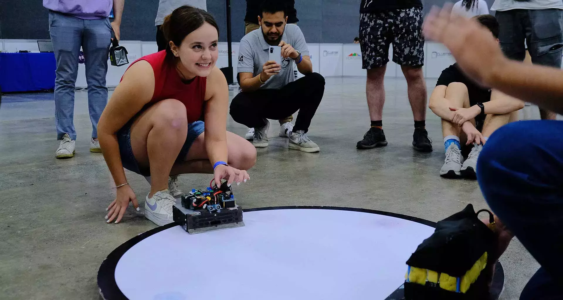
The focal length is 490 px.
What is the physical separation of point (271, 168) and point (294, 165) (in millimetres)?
138

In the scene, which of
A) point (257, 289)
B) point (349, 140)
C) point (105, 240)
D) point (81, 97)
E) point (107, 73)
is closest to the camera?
point (257, 289)

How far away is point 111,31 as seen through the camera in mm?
2896

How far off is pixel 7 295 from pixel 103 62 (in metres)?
1.95

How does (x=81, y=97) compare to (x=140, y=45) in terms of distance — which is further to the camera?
(x=140, y=45)

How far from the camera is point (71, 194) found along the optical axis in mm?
2029

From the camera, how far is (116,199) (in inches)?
67.2

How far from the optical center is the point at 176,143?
5.49 ft

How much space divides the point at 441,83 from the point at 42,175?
2.07m

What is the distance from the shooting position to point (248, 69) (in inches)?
116

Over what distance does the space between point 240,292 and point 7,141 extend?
2.87m

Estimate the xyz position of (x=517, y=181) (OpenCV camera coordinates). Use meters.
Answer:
(0.37, 0.05, 0.76)

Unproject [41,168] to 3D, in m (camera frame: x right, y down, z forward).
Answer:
(-1.24, 0.09, 2.50)

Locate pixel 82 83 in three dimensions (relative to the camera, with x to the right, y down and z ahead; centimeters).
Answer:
(-333, -111, 812)

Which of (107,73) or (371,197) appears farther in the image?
(107,73)

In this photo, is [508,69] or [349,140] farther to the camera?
[349,140]

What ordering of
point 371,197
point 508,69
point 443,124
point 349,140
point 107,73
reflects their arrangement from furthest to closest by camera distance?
point 107,73
point 349,140
point 443,124
point 371,197
point 508,69

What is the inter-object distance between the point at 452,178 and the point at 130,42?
7.21 metres

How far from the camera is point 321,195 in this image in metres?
1.99

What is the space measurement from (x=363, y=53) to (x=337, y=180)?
111 cm

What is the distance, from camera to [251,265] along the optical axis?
3.95 feet

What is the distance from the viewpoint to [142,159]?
1.77 metres

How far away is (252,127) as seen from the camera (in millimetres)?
3098
